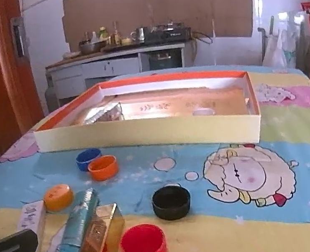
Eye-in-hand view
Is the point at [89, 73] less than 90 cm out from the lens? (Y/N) N
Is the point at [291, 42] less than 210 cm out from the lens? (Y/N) Y
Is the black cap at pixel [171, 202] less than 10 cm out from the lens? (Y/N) N
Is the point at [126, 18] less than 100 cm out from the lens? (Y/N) N
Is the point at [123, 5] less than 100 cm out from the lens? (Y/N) N
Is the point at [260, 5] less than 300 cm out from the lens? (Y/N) Y
